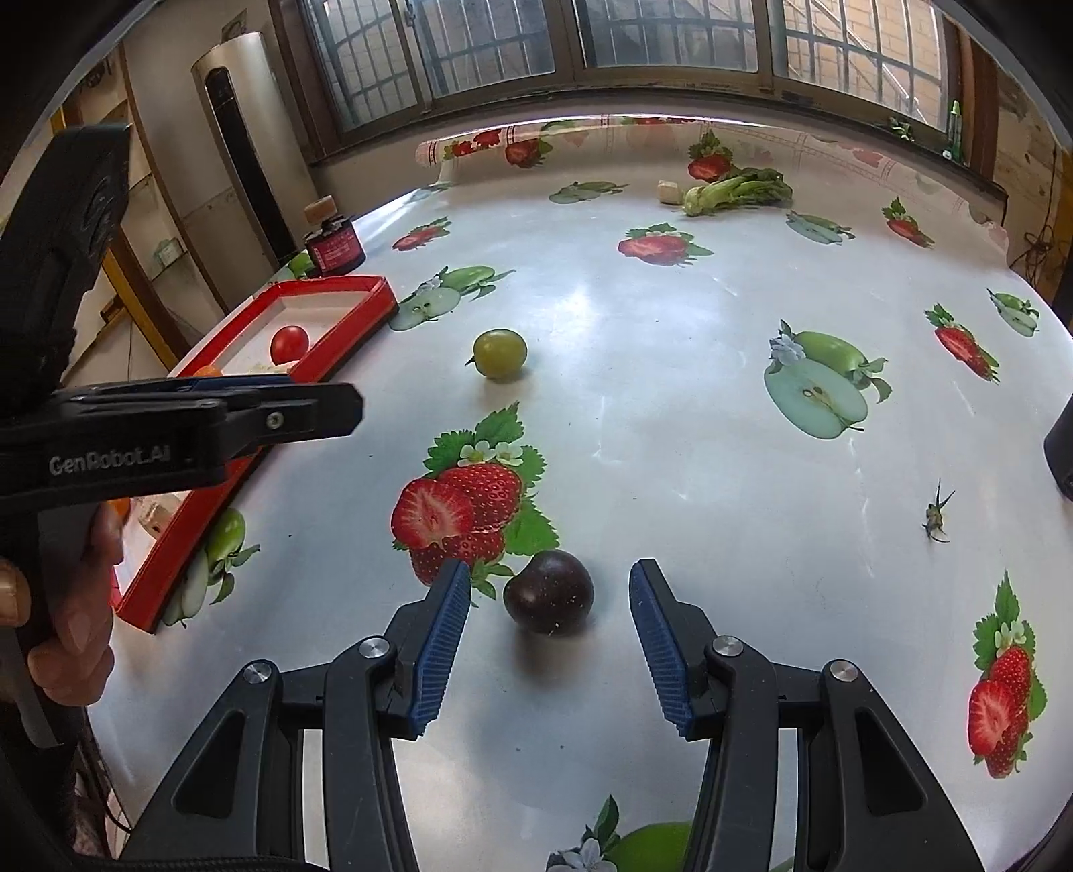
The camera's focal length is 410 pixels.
What distance is the red-rimmed white tray from the camera at? I need it in m. No need to be exact. 0.32
0.056m wide hole, the dark round fruit at (549, 597) pass or not
Reply YES or NO. YES
